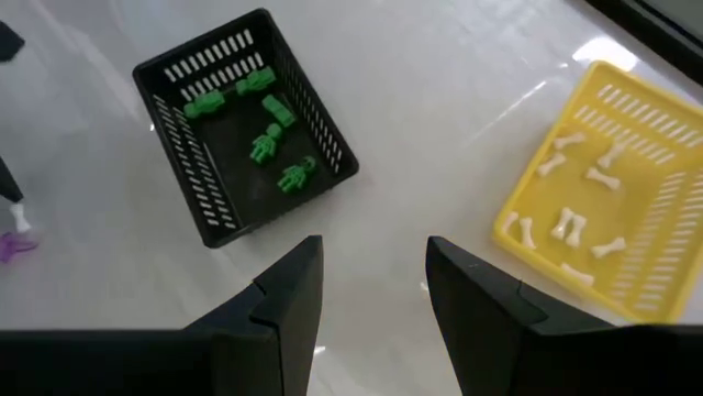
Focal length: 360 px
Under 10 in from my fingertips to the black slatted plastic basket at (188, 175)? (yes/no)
Yes.
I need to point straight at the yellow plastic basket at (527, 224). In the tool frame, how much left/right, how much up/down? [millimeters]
It's 124 mm to the right and 60 mm down in the gripper's frame.
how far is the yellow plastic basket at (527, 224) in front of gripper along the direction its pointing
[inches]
5.8 in along the approach axis.
